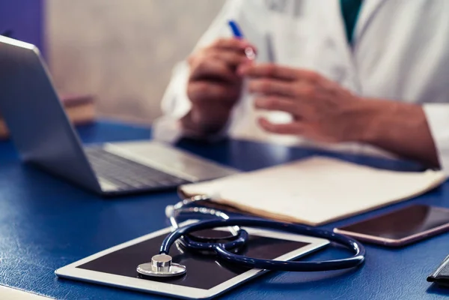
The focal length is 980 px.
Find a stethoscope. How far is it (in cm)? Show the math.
Pixel: (238, 241)
Edges: (164, 241), (364, 250)
Apparent span = √((364 - 164)² + (250 - 241)²) = 200 px
True span ≈ 18.2 cm
Distance from the camera = focal length · true span / apparent span = 980 · 18.2 / 200 = 89.2 cm
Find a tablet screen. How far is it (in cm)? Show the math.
Pixel: (194, 262)
Edges: (79, 266), (308, 244)
Apparent span = √((308 - 79)² + (266 - 244)²) = 230 px
True span ≈ 20.6 cm
Distance from the camera = focal length · true span / apparent span = 980 · 20.6 / 230 = 87.8 cm
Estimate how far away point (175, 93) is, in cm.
178.4
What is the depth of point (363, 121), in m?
1.44
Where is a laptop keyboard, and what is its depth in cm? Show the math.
Pixel: (128, 172)
Edges: (89, 160), (188, 181)
Apparent span = √((188 - 89)² + (181 - 160)²) = 101 px
True span ≈ 12.9 cm
Distance from the camera = focal length · true span / apparent span = 980 · 12.9 / 101 = 125.2 cm
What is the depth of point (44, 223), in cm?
103.0
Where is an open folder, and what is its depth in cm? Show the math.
Pixel: (314, 190)
Edges: (184, 195), (444, 179)
Apparent span = √((444 - 184)² + (195 - 179)²) = 260 px
True span ≈ 31.0 cm
Distance from the camera = focal length · true span / apparent span = 980 · 31.0 / 260 = 116.8 cm
